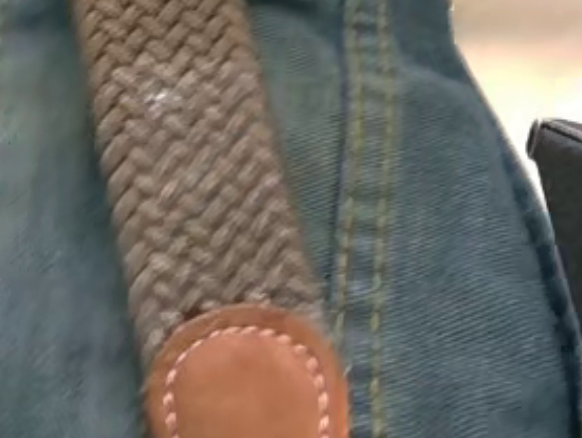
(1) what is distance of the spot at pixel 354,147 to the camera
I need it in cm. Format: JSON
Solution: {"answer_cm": 19.0}
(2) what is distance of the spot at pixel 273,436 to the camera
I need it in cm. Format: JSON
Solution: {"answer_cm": 14.4}
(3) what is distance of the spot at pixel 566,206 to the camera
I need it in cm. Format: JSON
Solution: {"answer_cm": 9.9}
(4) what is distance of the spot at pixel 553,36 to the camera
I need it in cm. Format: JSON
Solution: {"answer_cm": 24.7}
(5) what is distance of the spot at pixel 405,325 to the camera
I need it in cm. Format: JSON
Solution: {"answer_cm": 17.2}
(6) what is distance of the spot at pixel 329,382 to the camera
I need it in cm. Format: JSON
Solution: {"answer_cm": 14.9}
